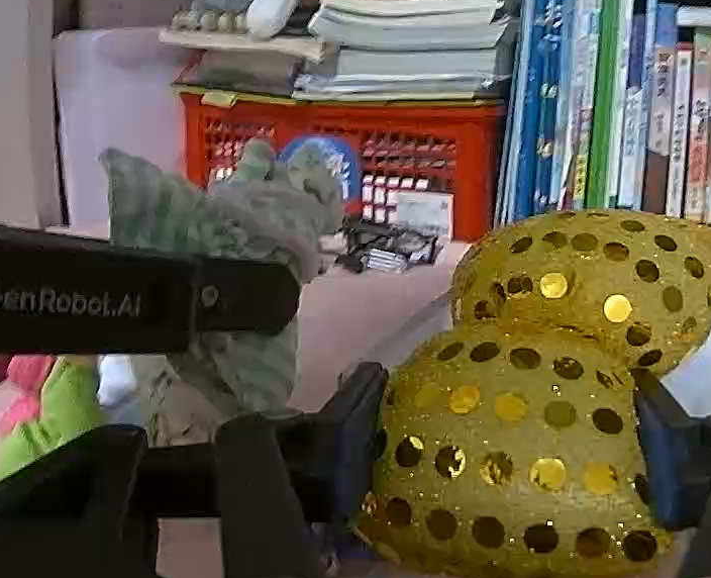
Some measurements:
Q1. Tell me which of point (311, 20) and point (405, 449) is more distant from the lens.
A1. It would be point (311, 20).

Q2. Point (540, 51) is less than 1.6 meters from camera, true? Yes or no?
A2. yes

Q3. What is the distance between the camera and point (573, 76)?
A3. Around 0.637 meters.

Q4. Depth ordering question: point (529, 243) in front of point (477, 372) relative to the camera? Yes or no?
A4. no

